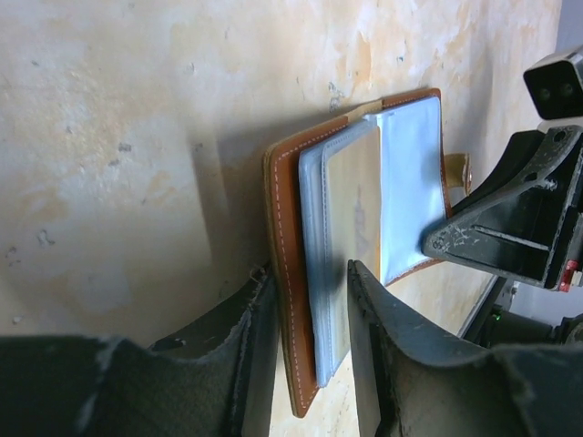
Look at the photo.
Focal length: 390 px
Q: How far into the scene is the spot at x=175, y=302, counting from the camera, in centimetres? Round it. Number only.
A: 12
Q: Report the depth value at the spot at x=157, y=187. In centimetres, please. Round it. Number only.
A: 11
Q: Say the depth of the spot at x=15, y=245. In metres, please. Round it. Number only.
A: 0.09
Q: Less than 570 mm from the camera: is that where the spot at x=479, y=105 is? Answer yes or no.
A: yes
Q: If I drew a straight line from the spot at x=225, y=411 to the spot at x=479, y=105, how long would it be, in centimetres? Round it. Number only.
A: 30
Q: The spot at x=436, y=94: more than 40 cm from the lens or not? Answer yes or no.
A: no
